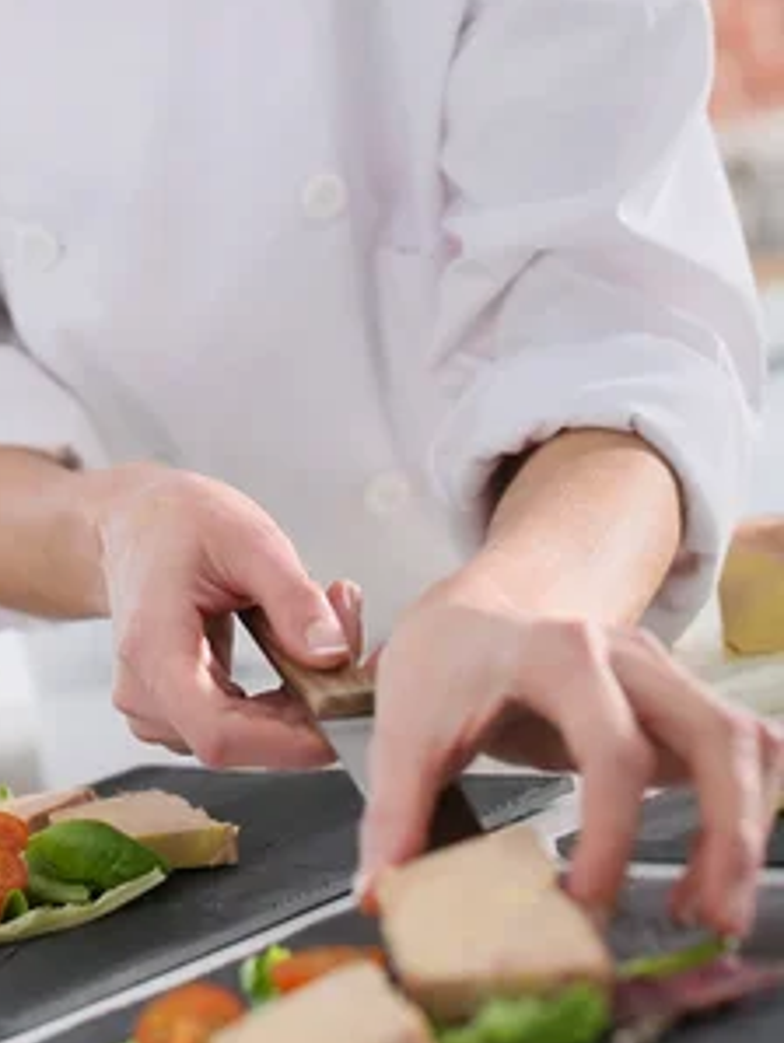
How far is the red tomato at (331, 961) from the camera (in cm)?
93.9
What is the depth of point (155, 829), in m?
1.228
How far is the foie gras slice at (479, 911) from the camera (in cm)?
91.1
